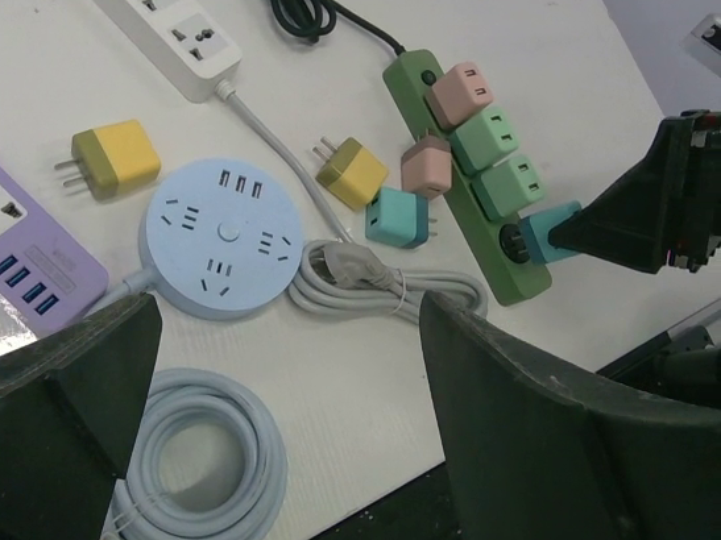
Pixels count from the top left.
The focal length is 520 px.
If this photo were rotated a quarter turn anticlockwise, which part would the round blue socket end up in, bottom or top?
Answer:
bottom
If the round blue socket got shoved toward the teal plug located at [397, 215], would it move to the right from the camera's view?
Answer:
yes
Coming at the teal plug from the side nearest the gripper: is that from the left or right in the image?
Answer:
left
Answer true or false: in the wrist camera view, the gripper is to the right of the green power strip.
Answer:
false
